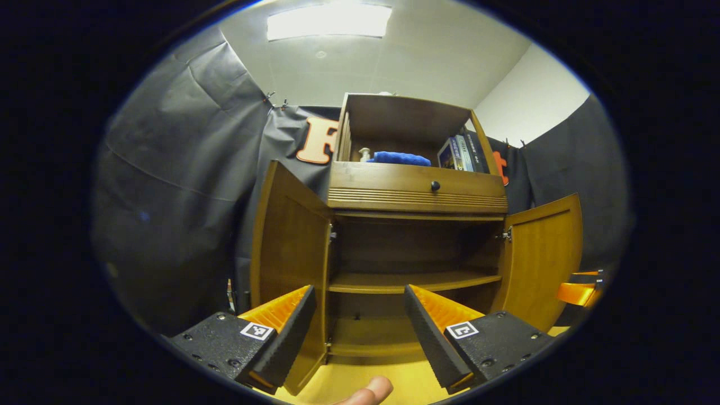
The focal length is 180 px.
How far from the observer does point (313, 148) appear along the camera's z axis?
88.5 centimetres

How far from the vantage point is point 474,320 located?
6.2 cm

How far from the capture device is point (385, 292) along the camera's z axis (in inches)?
15.36

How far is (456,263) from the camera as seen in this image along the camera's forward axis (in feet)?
2.25

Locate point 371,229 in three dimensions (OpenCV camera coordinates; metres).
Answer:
(0.054, 0.113, 0.750)

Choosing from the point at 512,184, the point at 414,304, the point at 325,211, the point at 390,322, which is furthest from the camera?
the point at 512,184

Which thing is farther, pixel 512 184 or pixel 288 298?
pixel 512 184

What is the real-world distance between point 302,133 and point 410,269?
950 mm

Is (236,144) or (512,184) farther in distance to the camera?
(512,184)

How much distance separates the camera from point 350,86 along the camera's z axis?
1.82 m

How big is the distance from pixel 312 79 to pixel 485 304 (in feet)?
8.83

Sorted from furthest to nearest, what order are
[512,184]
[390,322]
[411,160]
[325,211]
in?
1. [512,184]
2. [390,322]
3. [411,160]
4. [325,211]

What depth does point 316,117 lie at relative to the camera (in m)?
0.93

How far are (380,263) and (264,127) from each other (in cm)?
96.1

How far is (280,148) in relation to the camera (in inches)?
32.19

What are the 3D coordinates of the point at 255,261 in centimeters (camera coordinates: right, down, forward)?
(-11.6, 7.1, 16.9)

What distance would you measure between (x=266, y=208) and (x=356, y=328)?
2.319ft

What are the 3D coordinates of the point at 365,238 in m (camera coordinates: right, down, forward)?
(0.028, 0.159, 0.747)

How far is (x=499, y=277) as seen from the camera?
1.270 feet

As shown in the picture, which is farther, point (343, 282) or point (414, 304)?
point (343, 282)

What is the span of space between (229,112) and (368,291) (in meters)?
0.89

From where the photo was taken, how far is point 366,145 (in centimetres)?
90.8

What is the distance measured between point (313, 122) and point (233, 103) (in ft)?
1.60
